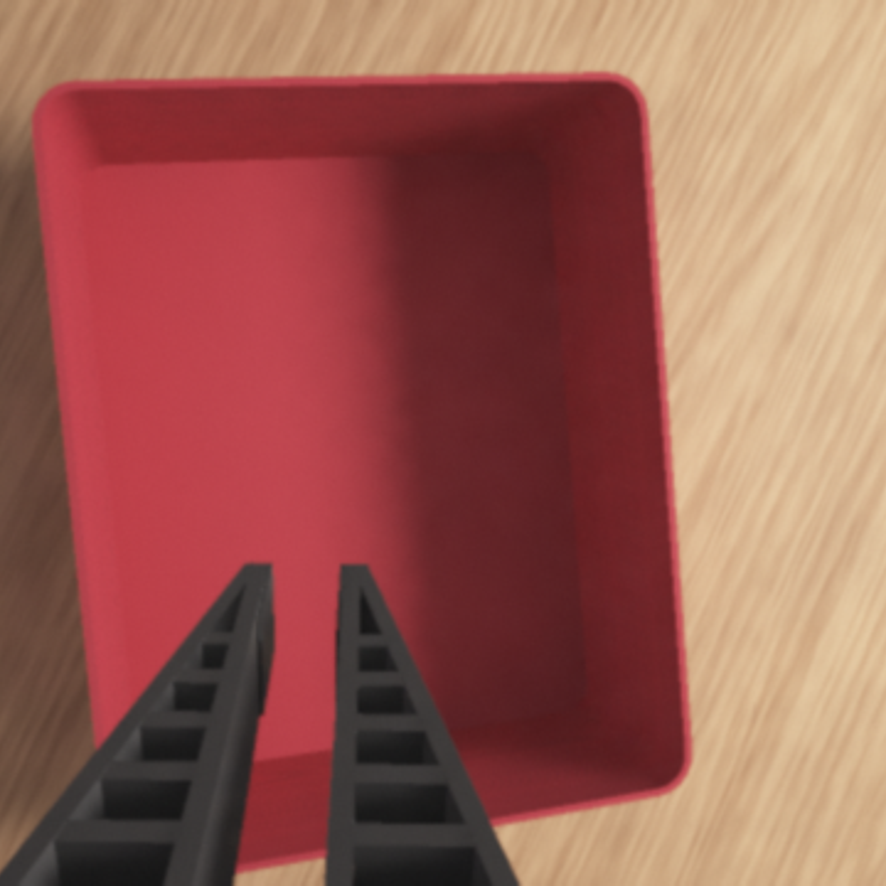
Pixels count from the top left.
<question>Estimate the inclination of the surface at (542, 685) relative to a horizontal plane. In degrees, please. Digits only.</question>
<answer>0</answer>
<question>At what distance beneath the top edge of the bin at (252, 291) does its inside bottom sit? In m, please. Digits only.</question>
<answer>0.109</answer>
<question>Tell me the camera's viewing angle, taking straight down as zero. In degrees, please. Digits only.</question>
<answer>15</answer>
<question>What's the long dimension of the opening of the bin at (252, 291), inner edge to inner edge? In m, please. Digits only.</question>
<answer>0.324</answer>
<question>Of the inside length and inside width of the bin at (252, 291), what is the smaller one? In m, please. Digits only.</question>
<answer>0.257</answer>
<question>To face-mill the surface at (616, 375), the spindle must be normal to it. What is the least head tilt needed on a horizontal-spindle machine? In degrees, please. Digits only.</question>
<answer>0</answer>
